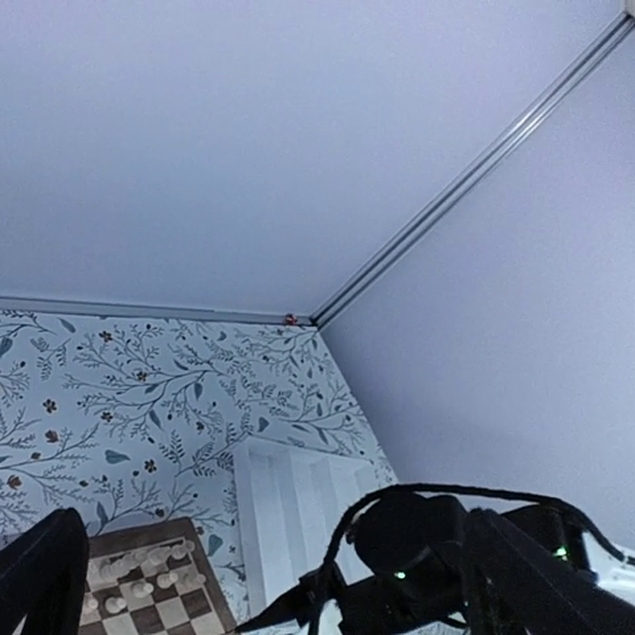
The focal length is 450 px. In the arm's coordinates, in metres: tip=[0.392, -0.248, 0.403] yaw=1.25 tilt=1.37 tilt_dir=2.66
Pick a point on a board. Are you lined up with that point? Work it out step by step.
Board: at (183, 609)
Going straight down, the gripper lands at: (9, 629)
Offset right in the image ≈ 0.167 m
Offset up in the image ≈ 0.066 m
Image right, in the arm's axes = (cos(yaw), sin(yaw)) = (cos(1.25), sin(1.25)) = (0.315, 0.949)
Image up, in the arm's axes = (-sin(yaw), cos(yaw)) = (-0.949, 0.315)
Move = offset right × image right + offset up × image up = 0.167 × (0.315, 0.949) + 0.066 × (-0.949, 0.315) = (-0.010, 0.179) m
Goal = tip + move = (0.392, -0.248) + (-0.010, 0.179) = (0.382, -0.069) m
Distance to move = √((-0.010)² + 0.179²) = 0.179 m
Lined up (within 0.02 m)? 0.179 ≥ 0.02, so no
